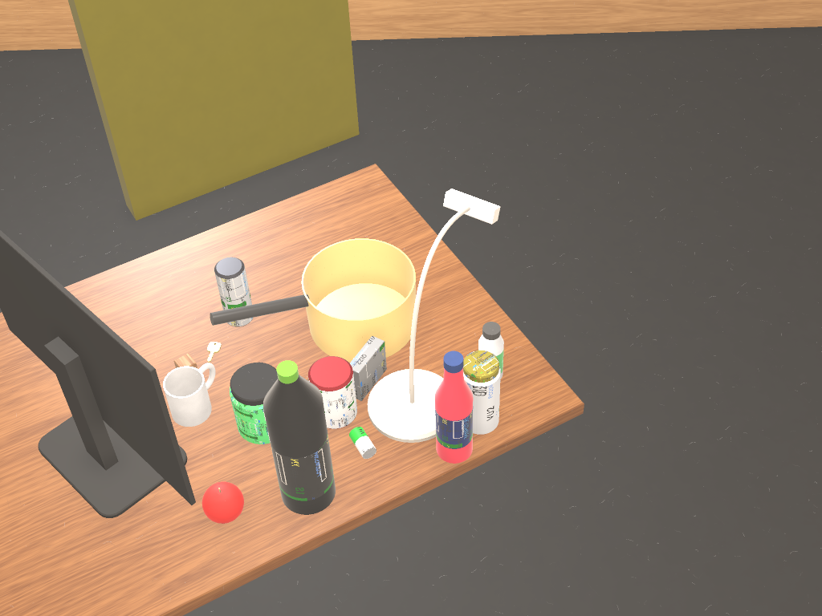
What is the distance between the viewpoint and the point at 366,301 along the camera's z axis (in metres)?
2.17

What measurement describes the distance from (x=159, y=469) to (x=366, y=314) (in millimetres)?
535

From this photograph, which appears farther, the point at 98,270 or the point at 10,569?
the point at 98,270

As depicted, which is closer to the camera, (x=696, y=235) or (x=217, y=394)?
(x=217, y=394)

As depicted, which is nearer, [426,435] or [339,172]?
[426,435]

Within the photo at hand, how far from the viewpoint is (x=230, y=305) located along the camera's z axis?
2099mm

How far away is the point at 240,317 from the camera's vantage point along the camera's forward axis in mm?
1986

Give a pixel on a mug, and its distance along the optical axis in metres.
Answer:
[189, 394], 2.032 metres

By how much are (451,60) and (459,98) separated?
0.735 feet

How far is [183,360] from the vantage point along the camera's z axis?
6.746ft

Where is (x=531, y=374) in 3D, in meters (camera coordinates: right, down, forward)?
(0.209, 0.116, 2.045)

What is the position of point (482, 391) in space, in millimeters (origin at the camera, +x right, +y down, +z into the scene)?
(113, 132, 1870)

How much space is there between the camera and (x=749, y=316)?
337.7 centimetres

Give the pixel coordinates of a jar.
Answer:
[483,389]

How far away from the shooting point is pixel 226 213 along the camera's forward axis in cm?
374.6

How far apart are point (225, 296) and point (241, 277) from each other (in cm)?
5.1

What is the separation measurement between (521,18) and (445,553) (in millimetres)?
2202

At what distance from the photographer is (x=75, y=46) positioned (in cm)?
438.3

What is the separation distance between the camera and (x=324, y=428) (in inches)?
69.11
